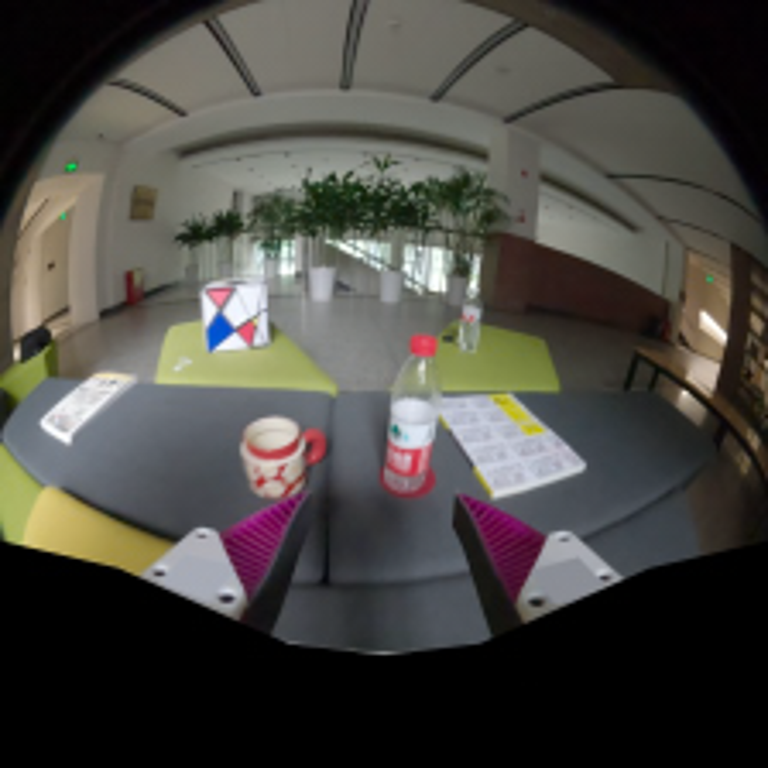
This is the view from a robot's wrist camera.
Reply with right or left: which side of the bottle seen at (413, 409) is the box seen at (234, 317) on in the image?
left

To drag the box seen at (234, 317) across to the small cup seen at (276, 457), does it go up or down in the image?
down

Is the small cup supposed to come closer to the camera or go farther from the camera to get to the box seen at (234, 317)?
farther

Please say whether the bottle is too wide for gripper fingers that open to 3 cm. True or false?
true

Moving the bottle toward the small cup: is that a move to the left or to the right in this view?
left

